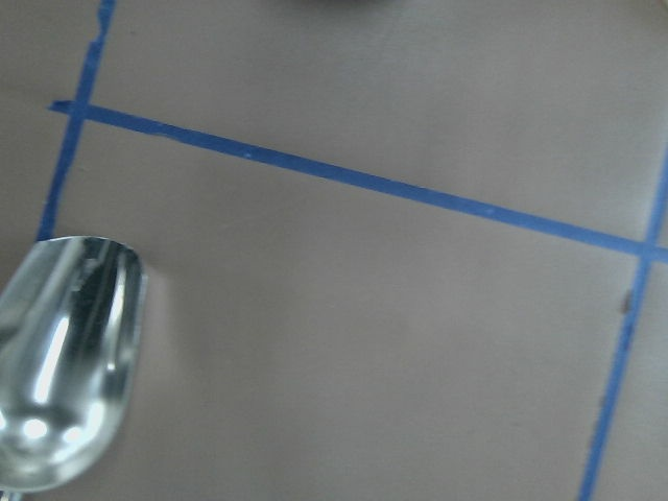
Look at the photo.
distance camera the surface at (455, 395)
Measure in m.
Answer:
Roughly 0.334 m.
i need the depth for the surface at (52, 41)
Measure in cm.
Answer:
31.4 cm or so.
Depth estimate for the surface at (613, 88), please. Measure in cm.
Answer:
34.0 cm.
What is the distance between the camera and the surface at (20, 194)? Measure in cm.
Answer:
That's 31.4 cm.
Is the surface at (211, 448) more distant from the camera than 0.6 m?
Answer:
No
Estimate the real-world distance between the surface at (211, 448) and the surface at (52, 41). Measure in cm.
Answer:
~28.8 cm
